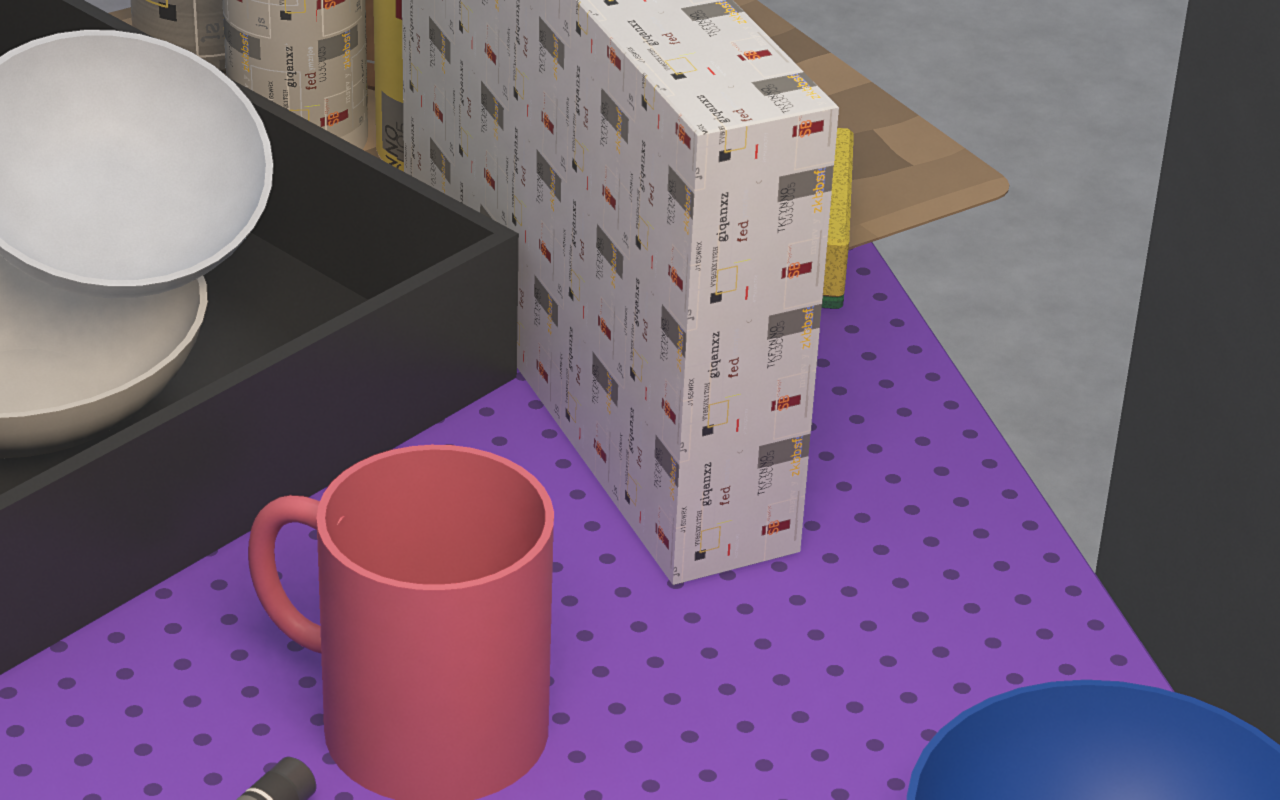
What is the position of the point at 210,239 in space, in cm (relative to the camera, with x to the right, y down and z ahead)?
(-18.5, -6.9, 125.8)

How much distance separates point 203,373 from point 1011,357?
1765 millimetres

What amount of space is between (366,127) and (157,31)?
0.126 meters

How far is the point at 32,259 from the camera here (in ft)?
3.923

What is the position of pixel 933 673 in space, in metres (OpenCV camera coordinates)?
(0.114, 0.106, 1.138)

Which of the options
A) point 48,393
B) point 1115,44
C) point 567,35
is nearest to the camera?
point 567,35

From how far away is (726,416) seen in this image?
3.721 ft

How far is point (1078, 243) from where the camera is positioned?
123.16 inches

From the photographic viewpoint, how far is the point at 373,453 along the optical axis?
1.233m

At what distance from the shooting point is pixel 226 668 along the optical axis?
1.125 m

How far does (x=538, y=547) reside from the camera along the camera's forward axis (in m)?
1.031

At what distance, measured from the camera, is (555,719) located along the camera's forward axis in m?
1.108

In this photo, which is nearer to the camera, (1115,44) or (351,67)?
(351,67)

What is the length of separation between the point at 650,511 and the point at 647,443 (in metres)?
0.031

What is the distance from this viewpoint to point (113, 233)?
1260 mm

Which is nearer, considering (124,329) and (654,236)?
(654,236)

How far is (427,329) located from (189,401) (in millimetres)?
127
